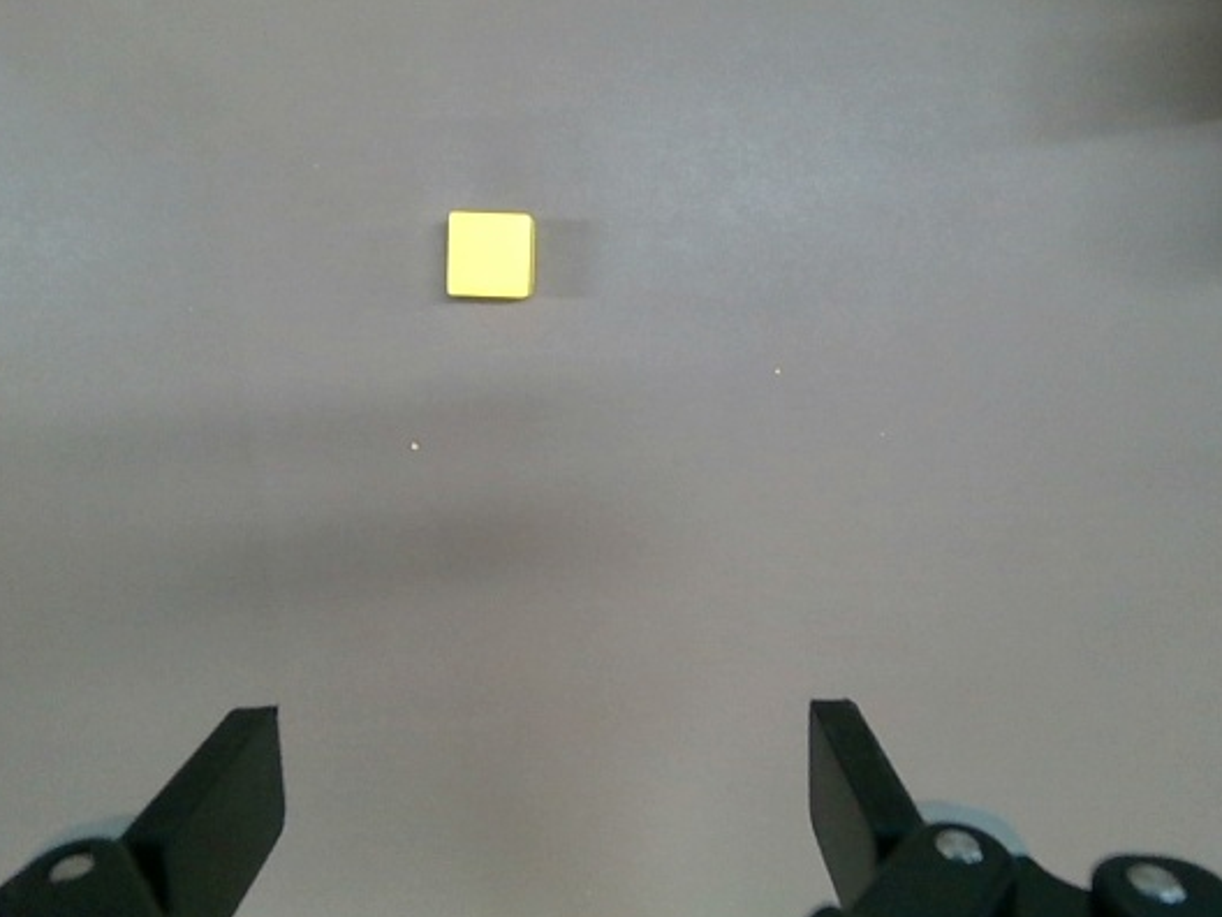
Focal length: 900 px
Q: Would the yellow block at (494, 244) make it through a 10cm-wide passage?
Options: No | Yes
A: Yes
